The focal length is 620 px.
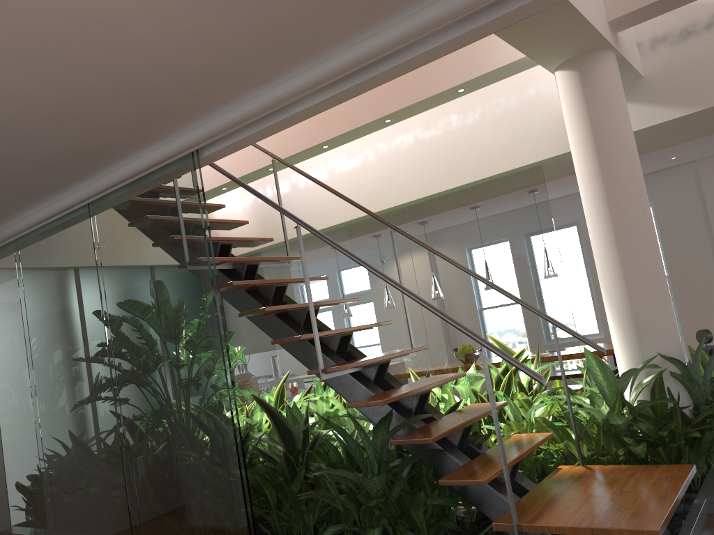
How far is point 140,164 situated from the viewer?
9.82ft

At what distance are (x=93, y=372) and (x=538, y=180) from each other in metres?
3.19

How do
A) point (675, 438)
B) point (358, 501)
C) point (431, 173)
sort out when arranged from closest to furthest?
point (358, 501), point (675, 438), point (431, 173)

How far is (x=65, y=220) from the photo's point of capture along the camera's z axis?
3609mm

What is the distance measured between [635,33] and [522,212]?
1.36 meters

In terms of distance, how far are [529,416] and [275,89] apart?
7.17 ft

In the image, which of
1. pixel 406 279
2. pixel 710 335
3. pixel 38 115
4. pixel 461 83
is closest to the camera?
pixel 38 115

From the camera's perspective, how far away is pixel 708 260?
7.85 metres

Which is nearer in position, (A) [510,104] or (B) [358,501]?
(B) [358,501]

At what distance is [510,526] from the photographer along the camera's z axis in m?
2.27

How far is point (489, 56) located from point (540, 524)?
2.63 meters

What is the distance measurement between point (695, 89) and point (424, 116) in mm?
1879

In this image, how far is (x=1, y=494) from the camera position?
425 cm

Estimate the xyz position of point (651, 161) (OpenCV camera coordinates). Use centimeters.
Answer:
(306, -110, 643)

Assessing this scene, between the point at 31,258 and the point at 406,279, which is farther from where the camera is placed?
the point at 406,279

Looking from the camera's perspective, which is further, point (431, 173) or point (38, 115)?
point (431, 173)

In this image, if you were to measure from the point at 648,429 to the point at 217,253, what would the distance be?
97.4 inches

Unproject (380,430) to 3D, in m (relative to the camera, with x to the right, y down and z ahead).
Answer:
(0.10, 0.73, 2.77)

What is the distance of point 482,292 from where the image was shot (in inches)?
186

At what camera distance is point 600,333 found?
8.72 m

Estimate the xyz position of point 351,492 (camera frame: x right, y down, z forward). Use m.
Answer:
(-0.02, 0.96, 2.64)

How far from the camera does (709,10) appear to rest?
366 centimetres

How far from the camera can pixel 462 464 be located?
8.75 ft
